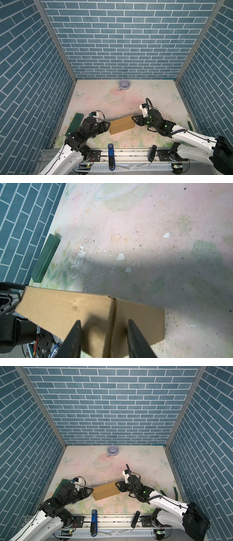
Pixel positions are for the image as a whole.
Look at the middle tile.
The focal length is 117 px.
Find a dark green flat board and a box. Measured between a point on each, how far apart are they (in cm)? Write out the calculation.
Dark green flat board: at (46, 259), depth ≈ 48.4 cm
Box: at (68, 308), depth ≈ 11.8 cm
Gap in the image plane ≈ 20.5 cm
Depth gap = 48.4 - 11.8 = 36.6 cm
Distance = √(gap in the image plane² + depth gap²) = √(20.5² + 36.6²) = 42.0 cm
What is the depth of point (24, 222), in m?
0.583
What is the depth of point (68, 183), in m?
0.606
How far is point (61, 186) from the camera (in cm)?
67.9
